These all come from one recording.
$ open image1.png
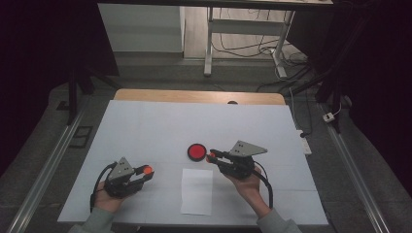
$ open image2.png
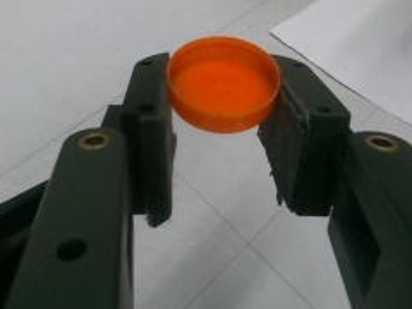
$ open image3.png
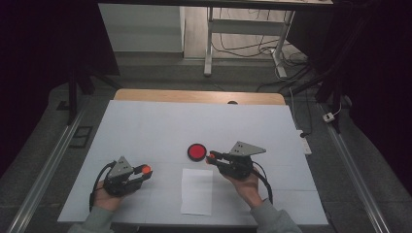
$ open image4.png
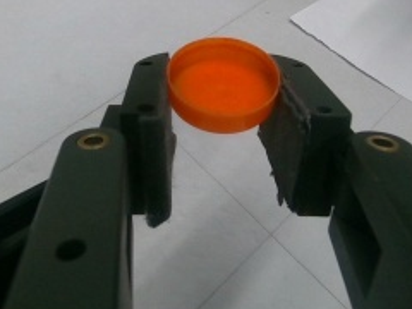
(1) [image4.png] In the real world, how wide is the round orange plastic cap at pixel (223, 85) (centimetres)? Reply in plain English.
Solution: About 2.6 cm, judging by the image.
